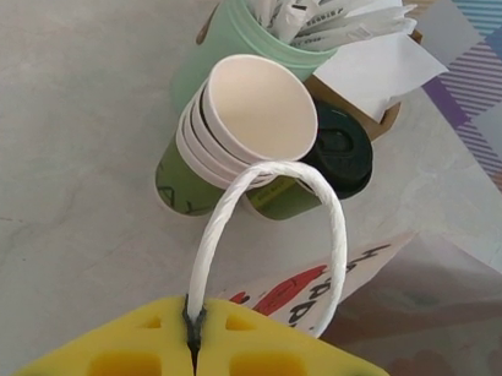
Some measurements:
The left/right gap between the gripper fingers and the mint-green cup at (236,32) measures 4 centimeters to the right.
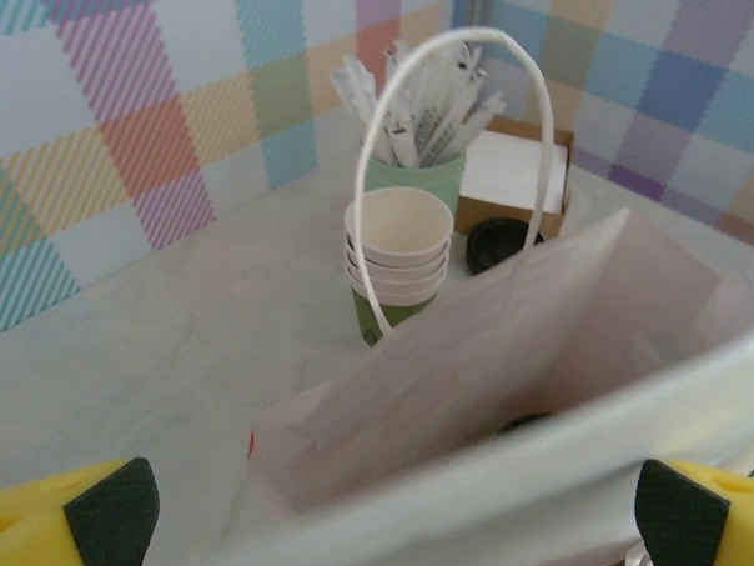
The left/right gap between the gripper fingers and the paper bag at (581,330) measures 12 centimeters to the right.
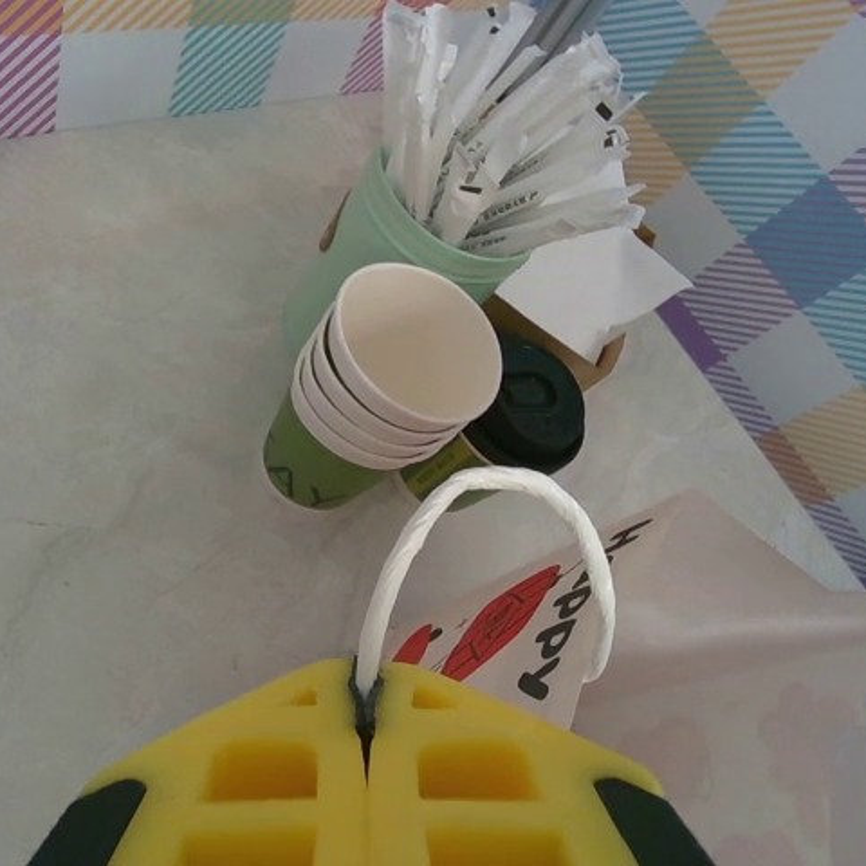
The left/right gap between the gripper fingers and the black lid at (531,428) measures 9 centimeters to the right.
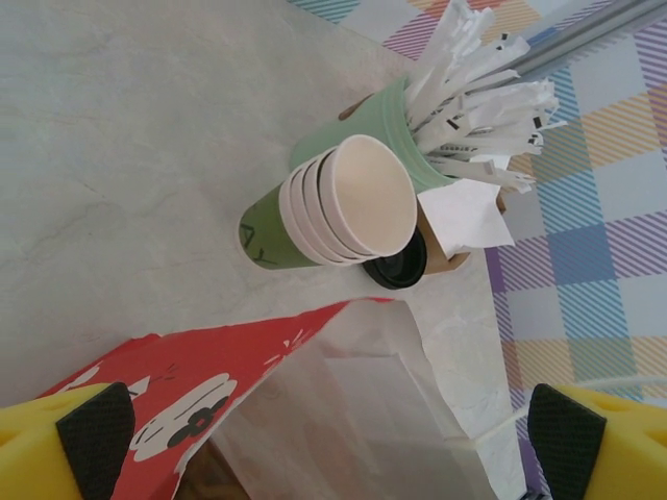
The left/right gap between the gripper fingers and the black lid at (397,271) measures 9 centimeters to the right.
